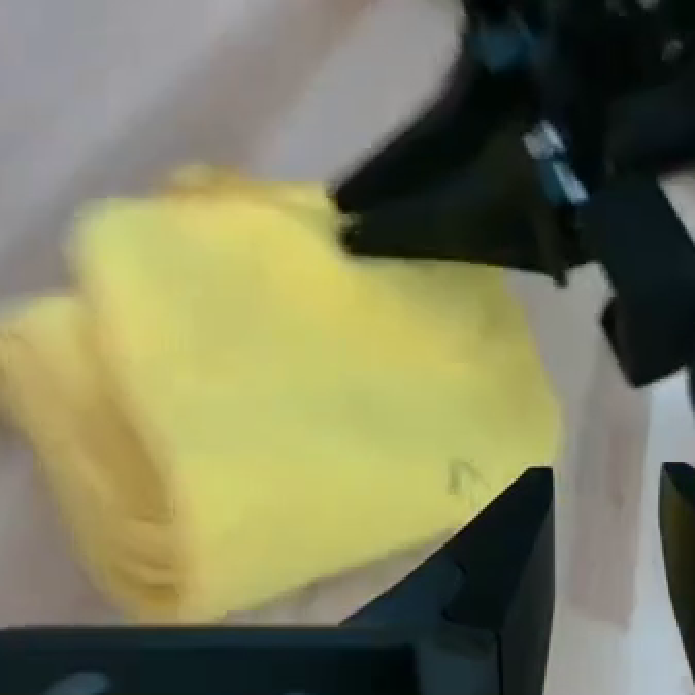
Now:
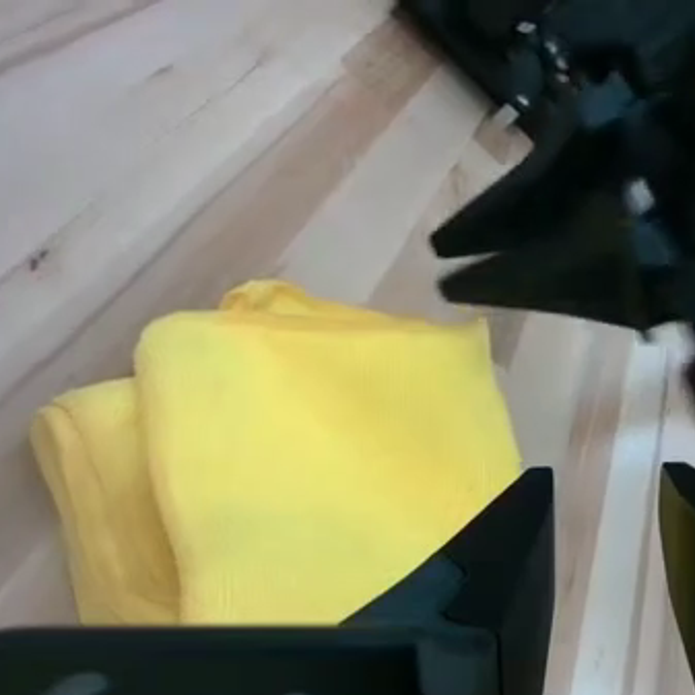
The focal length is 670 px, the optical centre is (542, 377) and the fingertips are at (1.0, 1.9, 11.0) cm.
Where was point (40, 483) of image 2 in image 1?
out of view
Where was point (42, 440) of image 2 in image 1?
out of view
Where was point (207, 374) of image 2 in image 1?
[164, 273]
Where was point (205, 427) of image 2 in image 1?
[168, 332]
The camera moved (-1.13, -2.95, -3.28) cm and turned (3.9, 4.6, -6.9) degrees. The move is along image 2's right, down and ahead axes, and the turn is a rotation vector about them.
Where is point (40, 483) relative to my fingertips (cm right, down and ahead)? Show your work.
In image 1: out of view, so can't triangulate
Estimated depth ≈ 20.2 cm
Right of the camera ≈ -15.3 cm
Down from the camera ≈ 3.2 cm
Offset = (right, down, depth) - fingertips = (-15.3, 3.2, 20.2) - (1.0, 1.9, 11.0) = (-16.3, 1.3, 9.2) cm
Between the fingers? no
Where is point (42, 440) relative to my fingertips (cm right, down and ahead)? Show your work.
In image 1: out of view, so can't triangulate
Estimated depth ≈ 20.0 cm
Right of the camera ≈ -15.1 cm
Down from the camera ≈ 1.9 cm
Offset = (right, down, depth) - fingertips = (-15.1, 1.9, 20.0) - (1.0, 1.9, 11.0) = (-16.1, 0.0, 9.0) cm
Between the fingers? no
